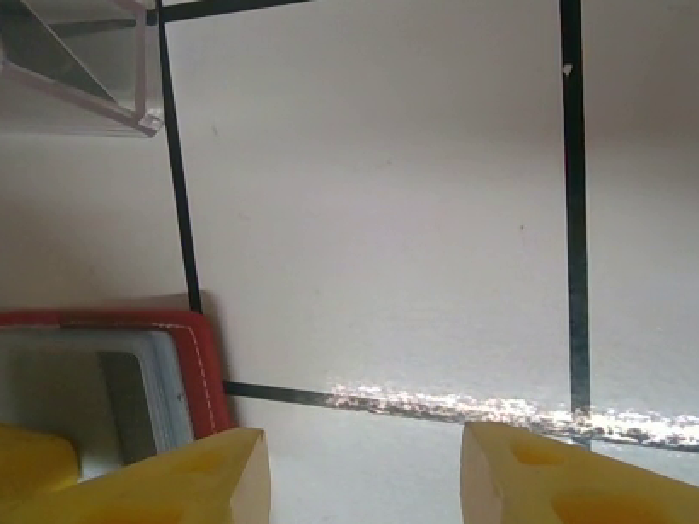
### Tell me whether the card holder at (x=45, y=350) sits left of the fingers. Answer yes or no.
yes

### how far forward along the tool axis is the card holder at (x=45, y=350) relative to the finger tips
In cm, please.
around 9.2 centimetres

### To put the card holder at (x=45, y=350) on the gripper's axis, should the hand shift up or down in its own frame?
down

